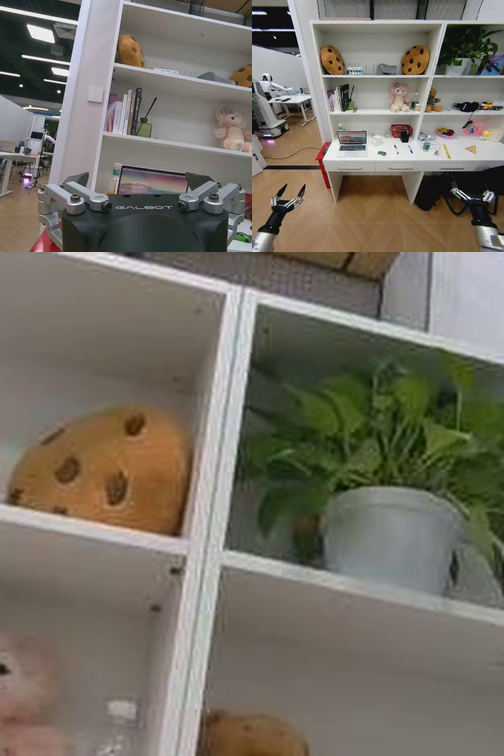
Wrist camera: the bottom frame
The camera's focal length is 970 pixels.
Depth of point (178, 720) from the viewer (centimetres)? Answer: 99.0 centimetres
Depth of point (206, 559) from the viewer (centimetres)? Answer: 107.0 centimetres
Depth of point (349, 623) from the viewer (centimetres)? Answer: 119.9 centimetres
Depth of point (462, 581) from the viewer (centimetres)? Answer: 139.1 centimetres
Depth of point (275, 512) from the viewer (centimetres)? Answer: 122.5 centimetres
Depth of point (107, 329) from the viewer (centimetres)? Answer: 130.4 centimetres
